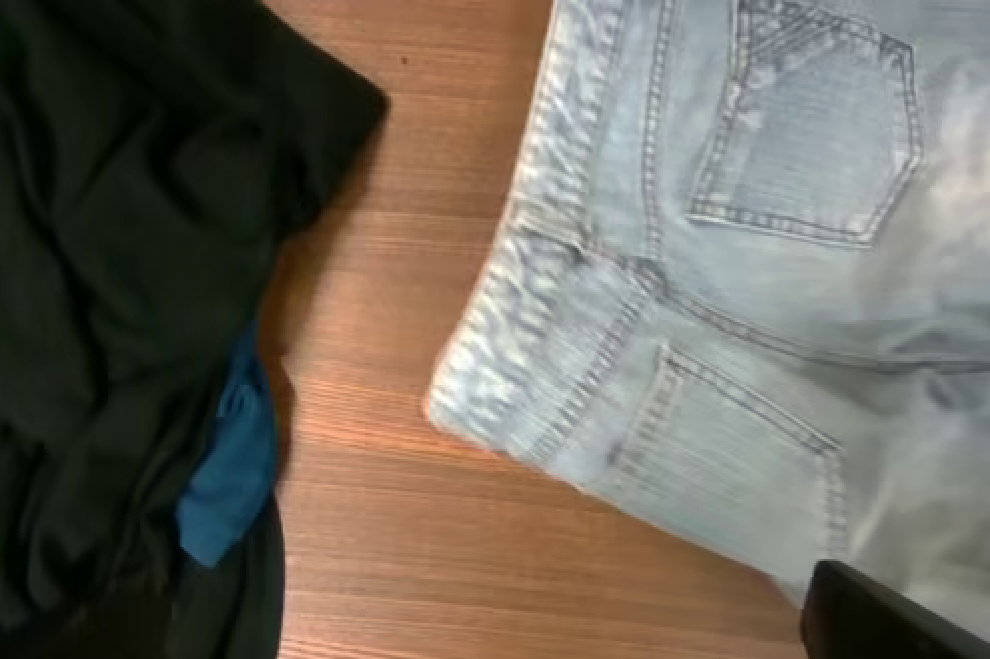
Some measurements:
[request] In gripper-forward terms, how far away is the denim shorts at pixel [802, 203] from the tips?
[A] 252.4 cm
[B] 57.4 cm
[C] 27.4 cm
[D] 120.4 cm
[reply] C
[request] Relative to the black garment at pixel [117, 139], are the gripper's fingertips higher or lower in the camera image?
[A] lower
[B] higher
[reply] A
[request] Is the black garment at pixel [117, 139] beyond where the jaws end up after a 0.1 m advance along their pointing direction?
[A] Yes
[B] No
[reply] A
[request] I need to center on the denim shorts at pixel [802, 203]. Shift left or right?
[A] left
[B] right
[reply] B
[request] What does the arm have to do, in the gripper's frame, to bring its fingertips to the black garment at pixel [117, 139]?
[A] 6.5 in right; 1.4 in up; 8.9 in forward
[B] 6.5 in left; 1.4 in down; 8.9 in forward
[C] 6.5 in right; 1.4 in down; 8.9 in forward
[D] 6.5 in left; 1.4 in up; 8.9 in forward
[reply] D
